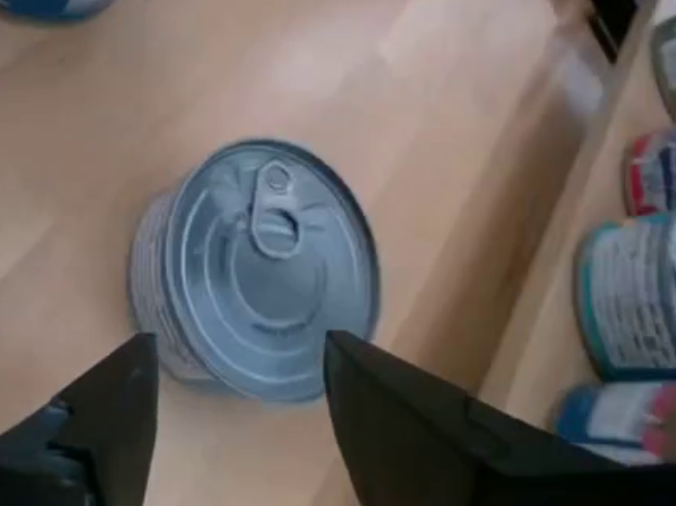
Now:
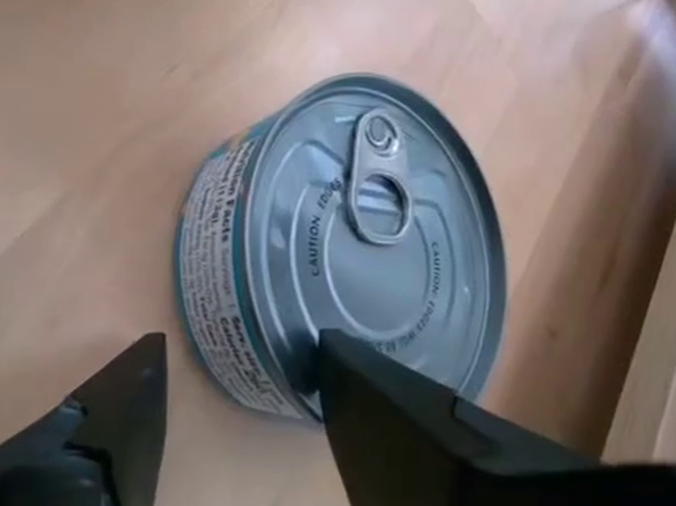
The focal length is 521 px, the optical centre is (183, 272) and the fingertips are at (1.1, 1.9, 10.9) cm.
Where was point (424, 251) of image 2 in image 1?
[314, 262]
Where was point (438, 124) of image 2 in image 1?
[324, 170]
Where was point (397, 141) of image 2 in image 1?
[291, 183]
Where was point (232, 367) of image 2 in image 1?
[171, 345]
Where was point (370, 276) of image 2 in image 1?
[269, 281]
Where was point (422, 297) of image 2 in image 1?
[313, 295]
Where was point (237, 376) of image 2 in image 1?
[176, 352]
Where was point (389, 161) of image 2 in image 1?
[284, 197]
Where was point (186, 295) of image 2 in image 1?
[134, 293]
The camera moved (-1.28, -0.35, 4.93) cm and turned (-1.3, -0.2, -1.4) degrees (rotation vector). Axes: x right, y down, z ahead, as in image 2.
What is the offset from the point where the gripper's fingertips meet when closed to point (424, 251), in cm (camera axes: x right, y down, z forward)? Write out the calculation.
In image 1: (314, 262)
Lens distortion: small
Without the rotation = (314, 262) rotated by (1.3, 0.2, 1.4) degrees = (316, 253)
Disparity in x = 316 - 424 = -108 px
Pixels from centre = 316 - 183 = 133 px
Depth = (focal length · move right - pixels from centre · move ahead) / disparity = (521 · (-1.28) - 133 · 4.93) / (-108) = (-666.88 - 655.69) / (-108) = -1322.57 / (-108) = 12.2 cm
Right of the camera = (x - centre x) · depth / focal length = (424 - 183) · 12.2 / 521 = 5.6 cm
Down from the camera = (y - centre y) · depth / focal length = (251 - 272) · 12.2 / 521 = -0.5 cm
Offset = (right, down, depth) - fingertips = (5.6, -0.5, 12.2) - (1.1, 1.9, 10.9) = (4.5, -2.4, 1.3) cm
Between the fingers? no
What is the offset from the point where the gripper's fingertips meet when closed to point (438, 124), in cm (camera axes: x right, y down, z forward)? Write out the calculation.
In image 1: (324, 170)
Lens distortion: small
Without the rotation = (324, 170) rotated by (1.3, 0.2, 1.4) degrees = (329, 161)
Disparity in x = 329 - 438 = -109 px
Pixels from centre = 329 - 183 = 146 px
Depth = (focal length · move right - pixels from centre · move ahead) / disparity = (521 · (-1.28) - 146 · 4.93) / (-109) = (-666.88 - 719.78) / (-109) = -1386.66 / (-109) = 12.7 cm
Right of the camera = (x - centre x) · depth / focal length = (438 - 183) · 12.7 / 521 = 6.2 cm
Down from the camera = (y - centre y) · depth / focal length = (124 - 272) · 12.7 / 521 = -3.6 cm
Offset = (right, down, depth) - fingertips = (6.2, -3.6, 12.7) - (1.1, 1.9, 10.9) = (5.1, -5.5, 1.8) cm
Between the fingers? no
